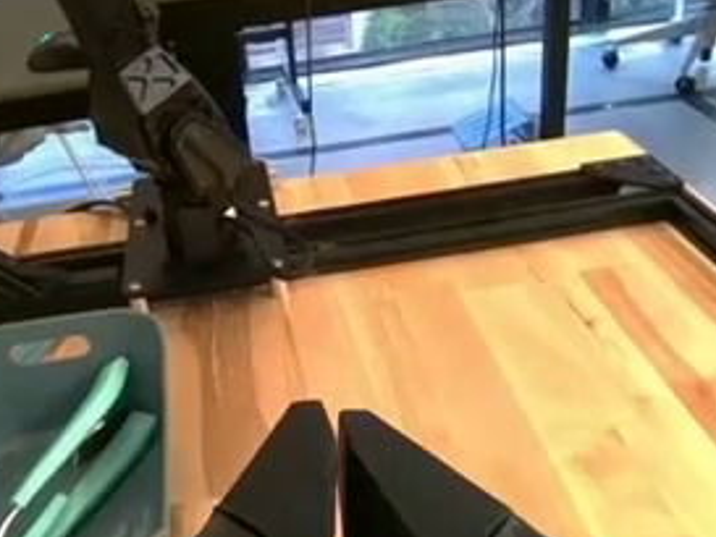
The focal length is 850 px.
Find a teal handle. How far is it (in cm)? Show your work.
Location: (87, 420)
Endpoints: (23, 509), (127, 361)
Size in the image = sqrt((127 - 23)^2 + (509 - 361)^2) = 181 px
True size: about 10.4 cm
Depth = focal length * true size / size in the image = 850 * 10.4 / 181 = 48.8 cm
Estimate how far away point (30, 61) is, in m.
1.031
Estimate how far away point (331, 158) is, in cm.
288.2
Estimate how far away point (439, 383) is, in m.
0.530
